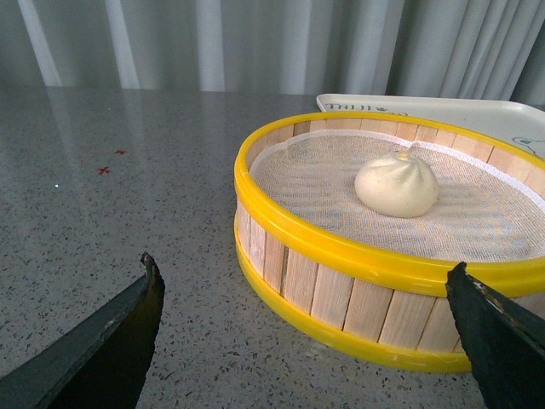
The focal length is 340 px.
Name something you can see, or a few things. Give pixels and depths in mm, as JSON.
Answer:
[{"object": "steamer basket", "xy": [341, 250], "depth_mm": 154}]

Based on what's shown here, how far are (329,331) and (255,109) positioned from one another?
449 mm

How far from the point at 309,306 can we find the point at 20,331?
0.515 feet

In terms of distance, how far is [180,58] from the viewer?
0.638 m

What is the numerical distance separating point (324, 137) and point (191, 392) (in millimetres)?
243

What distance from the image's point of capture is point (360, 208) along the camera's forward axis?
0.831 ft

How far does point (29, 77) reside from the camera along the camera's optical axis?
633mm

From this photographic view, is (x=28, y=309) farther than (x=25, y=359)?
Yes

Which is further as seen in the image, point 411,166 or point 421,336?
point 411,166

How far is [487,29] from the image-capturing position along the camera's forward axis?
1.960 feet

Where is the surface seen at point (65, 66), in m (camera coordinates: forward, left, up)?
(0.611, 0.376, 0.259)

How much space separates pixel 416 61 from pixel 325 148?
45.1 cm

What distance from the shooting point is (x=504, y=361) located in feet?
0.258

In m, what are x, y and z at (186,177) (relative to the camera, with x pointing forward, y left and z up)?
(0.343, 0.087, 0.032)

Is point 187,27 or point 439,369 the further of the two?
point 187,27

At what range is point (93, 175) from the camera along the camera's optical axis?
13.35 inches

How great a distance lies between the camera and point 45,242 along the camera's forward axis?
0.810 feet

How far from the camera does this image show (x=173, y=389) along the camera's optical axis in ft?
0.522
